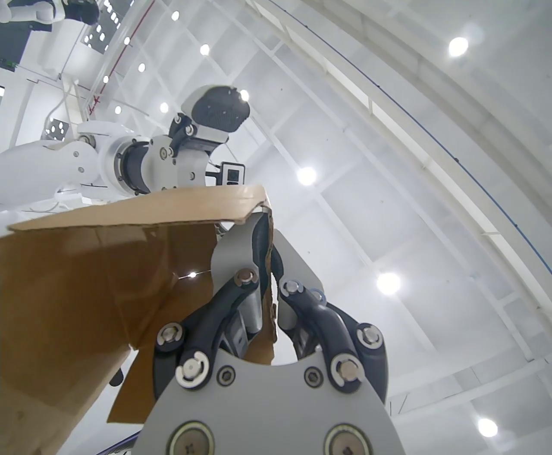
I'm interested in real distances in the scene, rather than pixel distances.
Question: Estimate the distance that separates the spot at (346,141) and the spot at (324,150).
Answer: 2.6 ft.

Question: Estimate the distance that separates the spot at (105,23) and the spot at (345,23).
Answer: 34.4 ft.

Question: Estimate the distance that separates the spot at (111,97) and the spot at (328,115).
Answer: 38.0 ft.

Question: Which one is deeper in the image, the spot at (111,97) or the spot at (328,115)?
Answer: The spot at (111,97).

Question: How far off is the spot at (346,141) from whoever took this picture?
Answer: 23.2 ft.

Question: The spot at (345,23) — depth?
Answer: 18.1 ft.

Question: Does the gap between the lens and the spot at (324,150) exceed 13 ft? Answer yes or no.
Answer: Yes.

